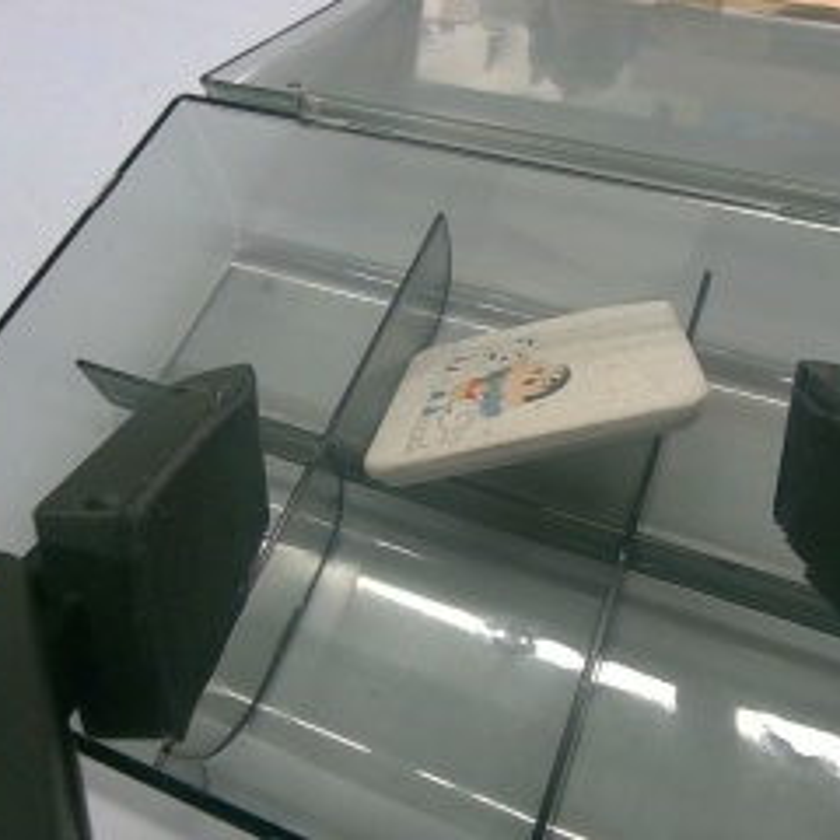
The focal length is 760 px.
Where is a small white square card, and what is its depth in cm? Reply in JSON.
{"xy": [565, 383], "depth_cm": 13.1}
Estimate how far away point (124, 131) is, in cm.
23.6
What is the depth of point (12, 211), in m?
0.224
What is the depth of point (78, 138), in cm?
23.7
